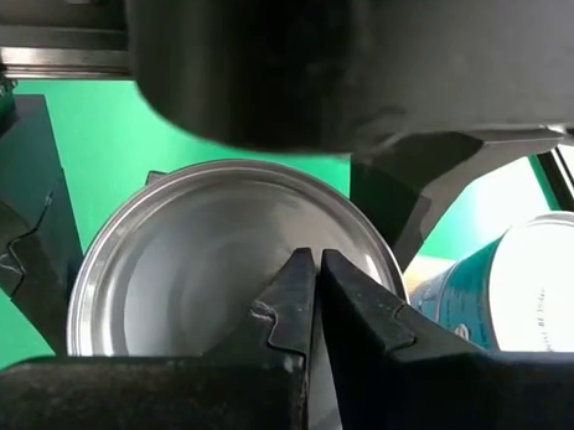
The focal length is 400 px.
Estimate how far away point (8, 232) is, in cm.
8.3
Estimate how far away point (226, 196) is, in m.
0.10
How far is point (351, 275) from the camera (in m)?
0.09
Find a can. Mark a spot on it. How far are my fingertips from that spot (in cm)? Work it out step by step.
Where the fingertips would meet: pixel (325, 276), depth ~ 10.9 cm
Can: pixel (191, 249), depth ~ 9.8 cm
Ahead = object depth - fingertip depth = 9.8 - 10.9 = -1.1 cm
Right of the fingertips ~ -3.4 cm
Down from the fingertips ~ -0.8 cm
Distance = sqrt(ahead**2 + right**2 + down**2) = sqrt((-1.1)**2 + (-3.4)**2 + (-0.8)**2) = 3.7 cm
